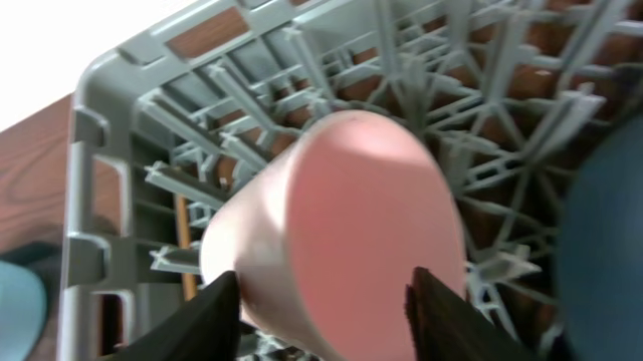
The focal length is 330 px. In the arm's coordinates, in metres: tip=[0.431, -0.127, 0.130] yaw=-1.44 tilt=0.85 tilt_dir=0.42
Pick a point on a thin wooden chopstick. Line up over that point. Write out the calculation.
Thin wooden chopstick: at (185, 236)
Spot straight below the gripper: (317, 298)
Offset right in the image ≈ -0.150 m
Offset up in the image ≈ 0.049 m
Image right, in the arm's axes = (cos(yaw), sin(yaw)) = (cos(-1.44), sin(-1.44)) = (0.130, -0.991)
Image up, in the arm's axes = (-sin(yaw), cos(yaw)) = (0.991, 0.130)
Move = offset right × image right + offset up × image up = -0.150 × (0.130, -0.991) + 0.049 × (0.991, 0.130) = (0.029, 0.155) m
Goal = tip + move = (0.431, -0.127) + (0.029, 0.155) = (0.460, 0.028) m
Distance to move = √(0.029² + 0.155²) = 0.158 m
Already lined up (within 0.02 m)? 0.158 ≥ 0.02, so no
